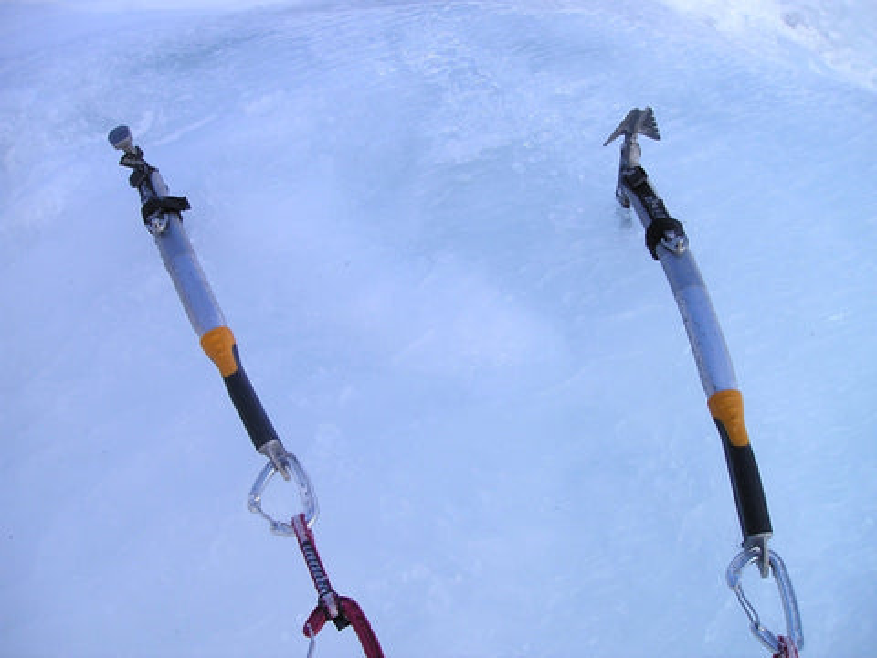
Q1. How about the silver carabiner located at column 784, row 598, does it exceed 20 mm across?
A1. Yes.

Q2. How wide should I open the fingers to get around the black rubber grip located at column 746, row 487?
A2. 28 mm.

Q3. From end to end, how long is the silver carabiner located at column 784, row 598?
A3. 107 mm.

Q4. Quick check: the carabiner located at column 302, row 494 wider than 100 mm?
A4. No.

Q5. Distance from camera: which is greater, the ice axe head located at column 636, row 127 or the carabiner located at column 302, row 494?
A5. The ice axe head.

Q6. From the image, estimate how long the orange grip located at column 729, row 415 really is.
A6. 64 mm.

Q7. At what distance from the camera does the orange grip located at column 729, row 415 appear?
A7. 990 mm.

